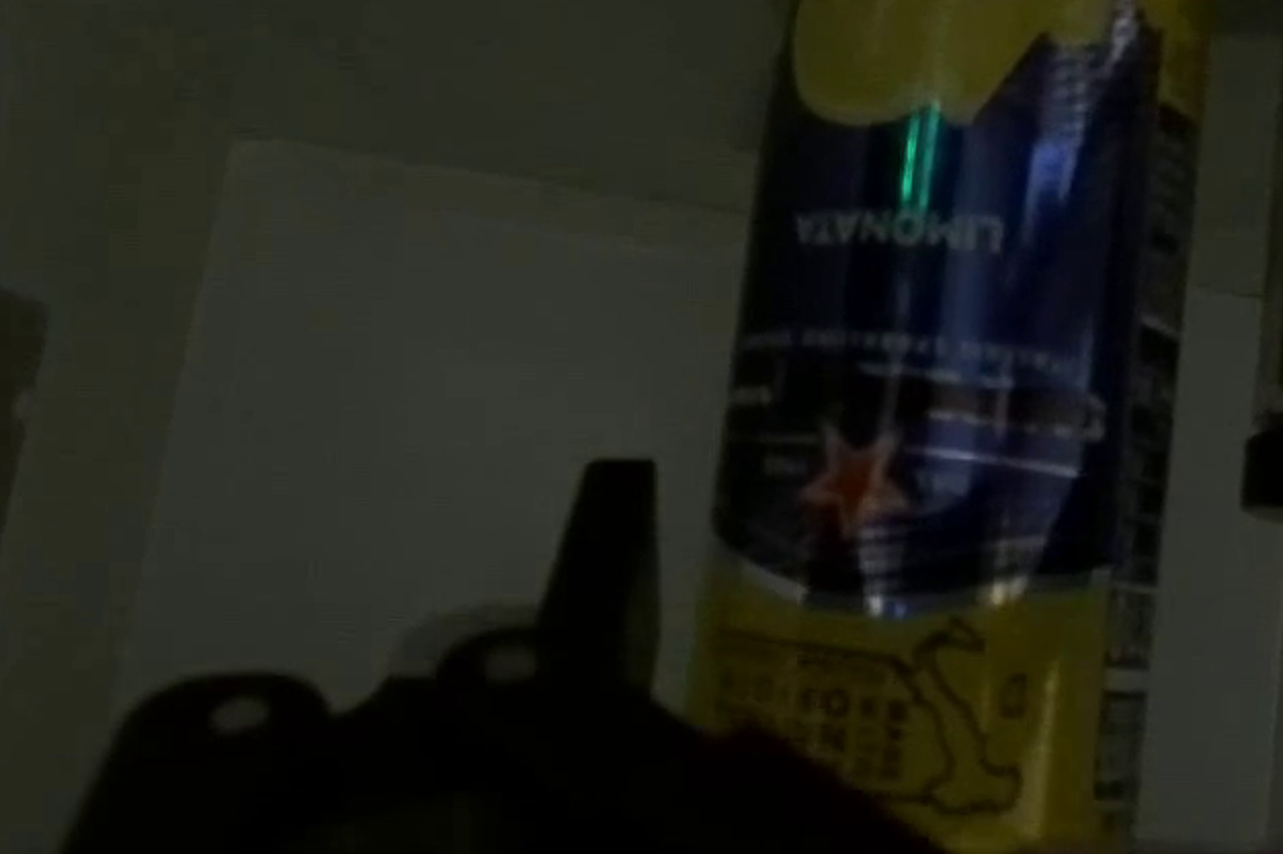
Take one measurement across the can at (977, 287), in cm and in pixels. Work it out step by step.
Physical size ≈ 5.4 cm
Edges: (746, 259), (1179, 313)
Size in the image = √((1179 − 746)² + (313 − 259)²) = 436 px
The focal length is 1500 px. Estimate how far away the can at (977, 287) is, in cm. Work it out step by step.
Depth = focal length × physical size / size in the image = 1500 × 5.4 / 436 = 18.6 cm
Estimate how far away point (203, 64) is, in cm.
38.3
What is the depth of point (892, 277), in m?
0.172
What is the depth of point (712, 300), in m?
0.470
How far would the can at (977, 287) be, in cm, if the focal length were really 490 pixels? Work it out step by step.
Depth = focal length × physical size / size in the image = 490 × 5.4 / 436 = 6.1 cm
